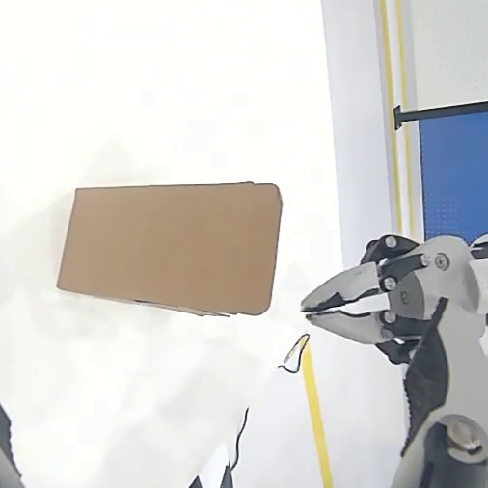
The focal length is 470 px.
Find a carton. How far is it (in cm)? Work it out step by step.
Pixel: (168, 247)
Opposite edges: (164, 307), (175, 184)
Size in pixels = √((175 − 164)² + (307 − 184)²) = 123 px
True size ≈ 8.0 cm
Depth = focal length × true size / size in pixels = 470 × 8.0 / 123 = 30.6 cm
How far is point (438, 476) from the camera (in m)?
0.077
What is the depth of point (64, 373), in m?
0.373
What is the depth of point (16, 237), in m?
0.324
